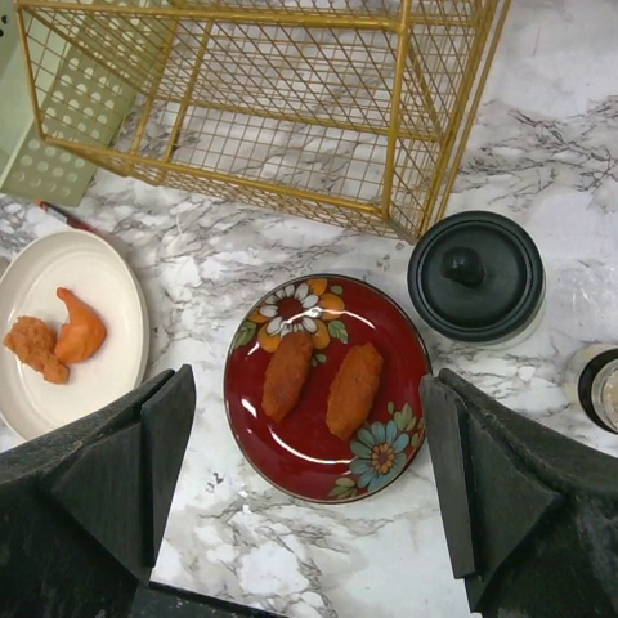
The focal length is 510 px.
Would you disagree or agree that, from the camera's view, the black lid is not on the gripper's right?
Answer:
disagree
Would shifting the gripper to the left, as the camera sees it, shrink its sideways misalignment with the black lid?
Answer:
no
